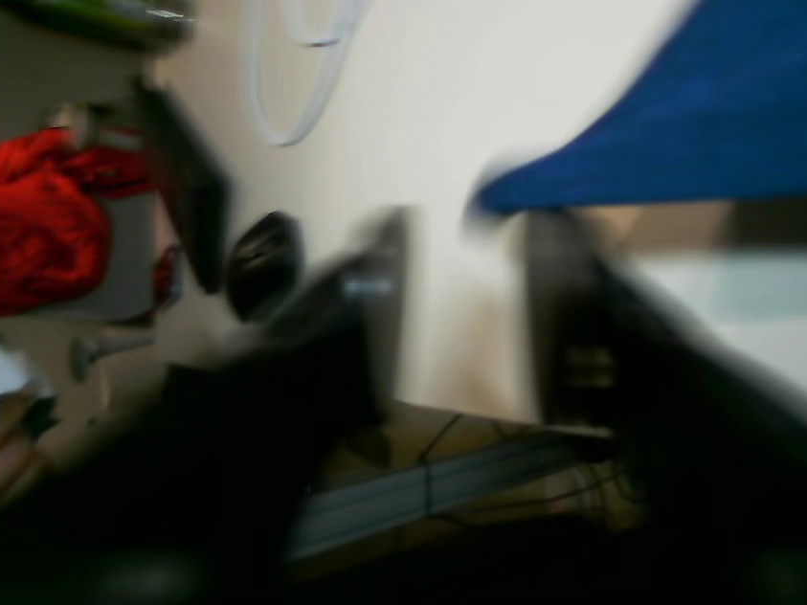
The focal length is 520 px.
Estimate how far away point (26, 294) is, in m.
1.248
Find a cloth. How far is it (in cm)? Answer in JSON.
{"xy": [27, 233], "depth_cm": 122.4}
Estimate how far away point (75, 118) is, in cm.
128.8
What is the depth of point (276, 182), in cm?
40.8
